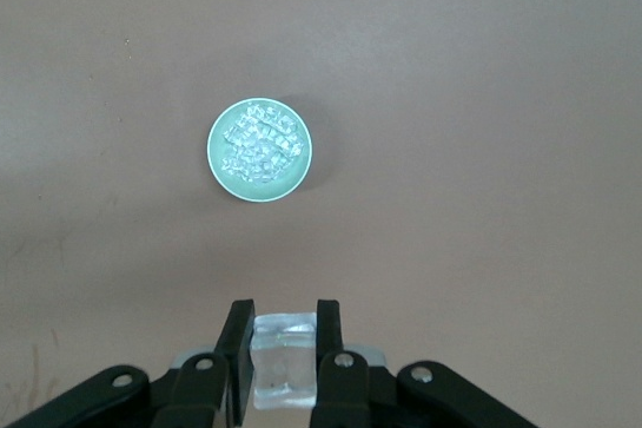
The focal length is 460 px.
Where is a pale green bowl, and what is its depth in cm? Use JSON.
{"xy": [259, 150], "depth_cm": 61.0}
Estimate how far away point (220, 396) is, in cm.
10.3
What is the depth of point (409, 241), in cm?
65.6
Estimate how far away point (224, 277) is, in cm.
65.5
